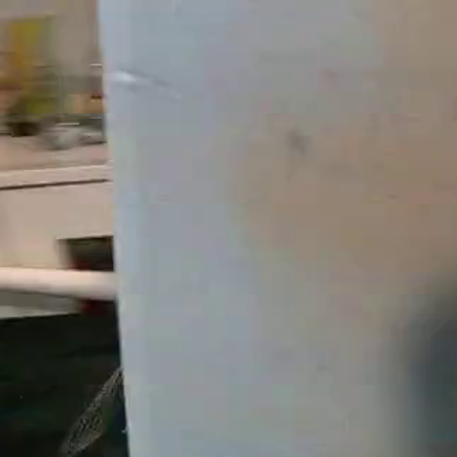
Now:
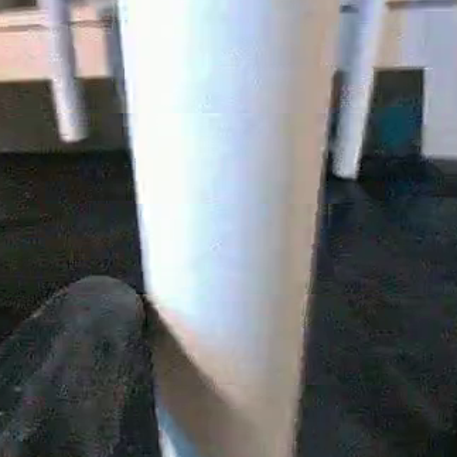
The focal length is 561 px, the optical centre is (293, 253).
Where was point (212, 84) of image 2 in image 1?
moved
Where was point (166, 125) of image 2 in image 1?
moved
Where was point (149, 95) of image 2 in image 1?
moved
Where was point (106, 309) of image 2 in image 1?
on the gripper
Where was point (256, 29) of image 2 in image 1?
moved
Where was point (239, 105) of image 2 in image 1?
moved
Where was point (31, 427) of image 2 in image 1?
on the gripper
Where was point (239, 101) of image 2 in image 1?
moved
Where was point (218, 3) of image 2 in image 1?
moved
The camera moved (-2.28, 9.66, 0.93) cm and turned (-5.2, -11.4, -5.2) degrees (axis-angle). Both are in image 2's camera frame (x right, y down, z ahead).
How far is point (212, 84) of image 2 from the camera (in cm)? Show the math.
Match in image 1: it moved, so can't triangulate
Estimated depth ≈ 8.1 cm
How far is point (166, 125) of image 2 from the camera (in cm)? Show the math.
Match in image 1: it moved, so can't triangulate
Estimated depth ≈ 8.6 cm
